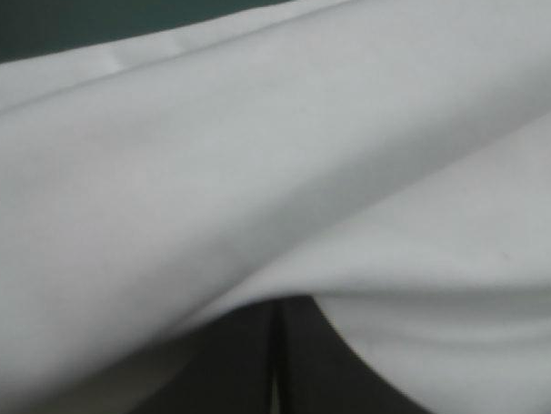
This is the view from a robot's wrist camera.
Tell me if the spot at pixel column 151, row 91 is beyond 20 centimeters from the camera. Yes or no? no
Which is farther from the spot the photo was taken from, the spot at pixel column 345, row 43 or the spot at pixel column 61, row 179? spot at pixel column 345, row 43
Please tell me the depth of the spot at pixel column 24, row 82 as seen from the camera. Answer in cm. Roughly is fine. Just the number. 11
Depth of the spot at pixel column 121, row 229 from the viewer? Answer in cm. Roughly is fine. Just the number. 11
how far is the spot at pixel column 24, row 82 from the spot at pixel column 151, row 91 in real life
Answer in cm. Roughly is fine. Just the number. 3
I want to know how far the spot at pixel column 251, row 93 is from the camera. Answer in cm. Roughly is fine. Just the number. 12
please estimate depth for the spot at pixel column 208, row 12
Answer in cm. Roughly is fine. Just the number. 13
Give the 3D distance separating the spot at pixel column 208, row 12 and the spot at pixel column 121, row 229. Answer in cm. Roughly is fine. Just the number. 7
